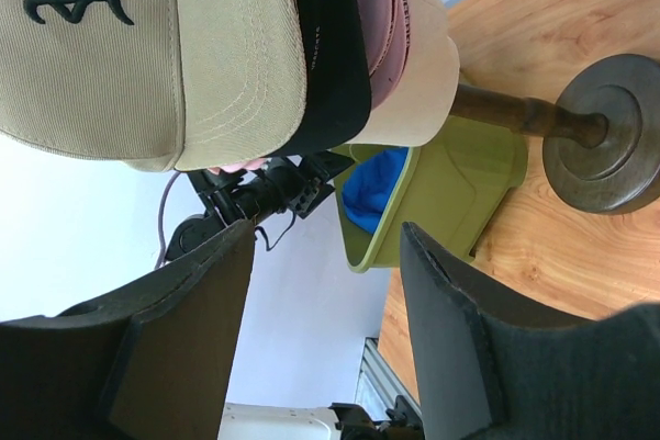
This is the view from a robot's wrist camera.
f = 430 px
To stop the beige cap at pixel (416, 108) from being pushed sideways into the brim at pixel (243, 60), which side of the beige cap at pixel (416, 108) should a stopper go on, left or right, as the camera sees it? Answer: Left.
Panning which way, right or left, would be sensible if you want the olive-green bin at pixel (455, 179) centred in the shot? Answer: Right.
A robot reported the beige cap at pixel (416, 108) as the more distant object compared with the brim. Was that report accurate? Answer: Yes.
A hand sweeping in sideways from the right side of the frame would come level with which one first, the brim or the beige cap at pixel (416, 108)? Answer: The beige cap.
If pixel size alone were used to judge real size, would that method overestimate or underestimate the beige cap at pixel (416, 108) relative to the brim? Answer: Underestimate.
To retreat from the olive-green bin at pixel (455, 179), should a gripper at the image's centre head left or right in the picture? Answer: Left.
